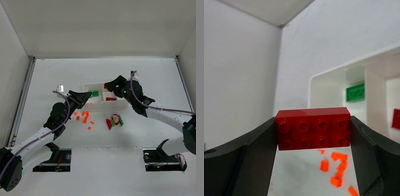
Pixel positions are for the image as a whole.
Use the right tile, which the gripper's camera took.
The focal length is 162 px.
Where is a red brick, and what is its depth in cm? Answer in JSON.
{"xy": [313, 127], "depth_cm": 13.2}
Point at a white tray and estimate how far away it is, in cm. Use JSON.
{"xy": [375, 102], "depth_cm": 26.3}
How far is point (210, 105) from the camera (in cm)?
61.6
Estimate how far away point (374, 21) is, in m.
0.339
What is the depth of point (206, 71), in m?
0.612
